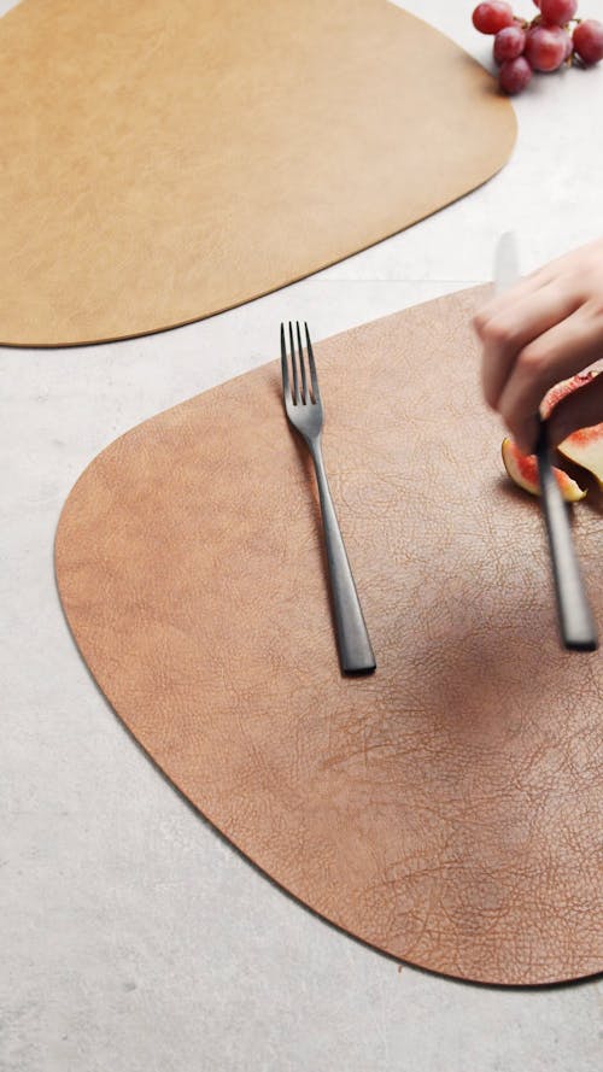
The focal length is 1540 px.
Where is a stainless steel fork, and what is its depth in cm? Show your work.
Pixel: (334, 542)
Edge pixels: (291, 324), (361, 672)
Apparent size = √((361 - 291)² + (672 - 324)²) = 355 px
Physical size ≈ 18.1 cm
Distance from the camera = focal length × physical size / apparent size = 1540 × 18.1 / 355 = 78.5 cm
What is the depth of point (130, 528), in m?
0.820
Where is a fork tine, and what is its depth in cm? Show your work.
Pixel: (311, 365)
Edge pixels: (304, 321), (317, 400)
Apparent size = √((317 - 304)² + (400 - 321)²) = 80 px
Physical size ≈ 4.5 cm
Distance from the camera = focal length × physical size / apparent size = 1540 × 4.5 / 80 = 86.6 cm
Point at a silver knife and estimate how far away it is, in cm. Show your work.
Pixel: (552, 503)
Edge pixels: (502, 235), (581, 648)
Apparent size = √((581 - 502)² + (648 - 235)²) = 420 px
Physical size ≈ 19.0 cm
Distance from the camera = focal length × physical size / apparent size = 1540 × 19.0 / 420 = 69.7 cm
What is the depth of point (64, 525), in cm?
82.9
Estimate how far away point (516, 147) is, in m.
1.044
